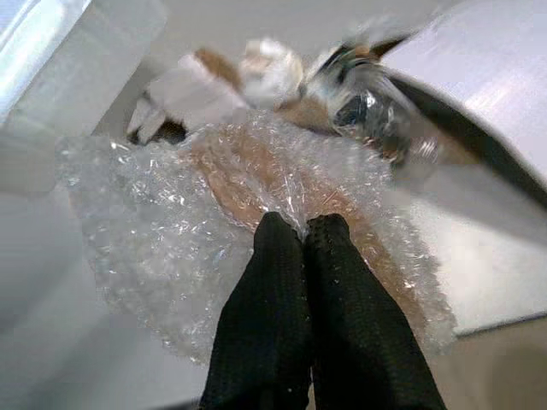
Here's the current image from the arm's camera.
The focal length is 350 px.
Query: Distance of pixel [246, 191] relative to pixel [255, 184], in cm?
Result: Approx. 0.4 cm.
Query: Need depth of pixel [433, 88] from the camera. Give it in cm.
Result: Approx. 21.0 cm.
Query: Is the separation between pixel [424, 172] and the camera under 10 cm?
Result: No.
